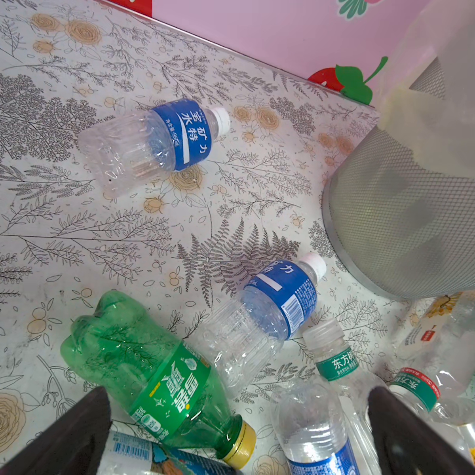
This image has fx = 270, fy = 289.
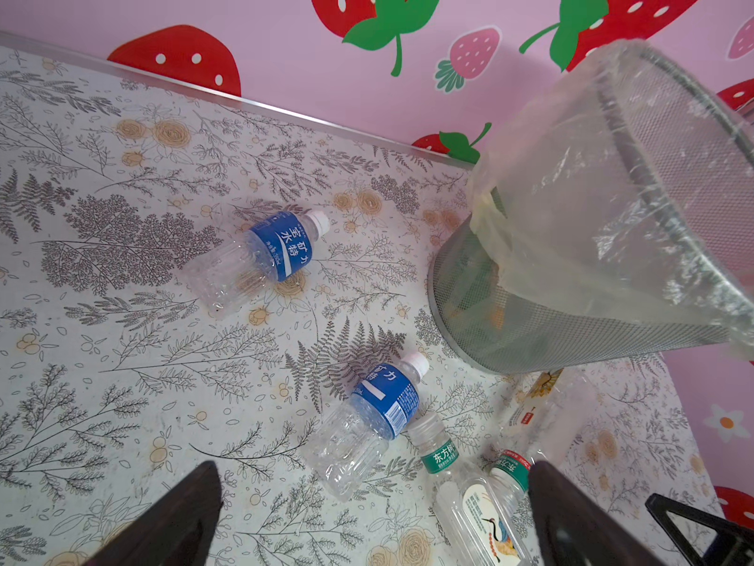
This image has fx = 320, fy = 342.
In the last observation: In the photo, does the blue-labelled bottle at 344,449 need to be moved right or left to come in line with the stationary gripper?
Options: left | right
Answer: right
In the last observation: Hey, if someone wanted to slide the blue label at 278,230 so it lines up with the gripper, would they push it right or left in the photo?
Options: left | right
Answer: right
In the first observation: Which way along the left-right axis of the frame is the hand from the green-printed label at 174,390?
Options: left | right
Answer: right
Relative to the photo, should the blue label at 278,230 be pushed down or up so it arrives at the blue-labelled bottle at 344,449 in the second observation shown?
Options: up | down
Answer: down
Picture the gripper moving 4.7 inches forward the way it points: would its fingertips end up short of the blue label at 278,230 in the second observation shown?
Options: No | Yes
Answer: Yes
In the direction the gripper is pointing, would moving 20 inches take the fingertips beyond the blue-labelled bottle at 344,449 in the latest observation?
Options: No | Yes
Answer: Yes
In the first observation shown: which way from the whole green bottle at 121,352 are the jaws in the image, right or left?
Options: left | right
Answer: right
